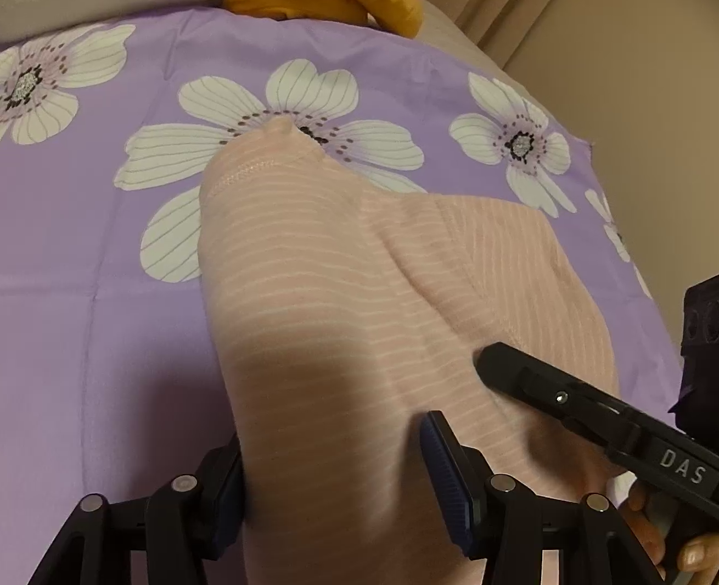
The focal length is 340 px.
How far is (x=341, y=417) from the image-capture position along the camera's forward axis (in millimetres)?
97

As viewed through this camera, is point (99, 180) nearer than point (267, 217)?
No

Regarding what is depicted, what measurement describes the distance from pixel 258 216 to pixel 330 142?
0.163m

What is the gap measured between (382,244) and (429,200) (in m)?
0.047

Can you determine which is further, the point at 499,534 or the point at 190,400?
the point at 190,400

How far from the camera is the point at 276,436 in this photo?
0.087 metres

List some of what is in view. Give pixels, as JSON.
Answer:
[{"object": "purple flowered bedsheet", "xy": [48, 296]}]

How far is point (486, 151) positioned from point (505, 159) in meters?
0.037

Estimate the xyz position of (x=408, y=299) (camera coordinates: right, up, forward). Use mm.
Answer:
(21, -3, 145)

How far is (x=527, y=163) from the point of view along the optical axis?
0.414 metres

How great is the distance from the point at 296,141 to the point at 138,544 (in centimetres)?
16.0

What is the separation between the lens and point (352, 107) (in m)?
0.293

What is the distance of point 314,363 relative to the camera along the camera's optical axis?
0.329 feet

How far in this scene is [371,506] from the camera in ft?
0.289

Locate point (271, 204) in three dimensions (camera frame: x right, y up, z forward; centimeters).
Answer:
(-3.2, 3.3, 11.8)

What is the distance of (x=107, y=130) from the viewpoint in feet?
0.582

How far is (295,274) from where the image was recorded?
11.0 cm
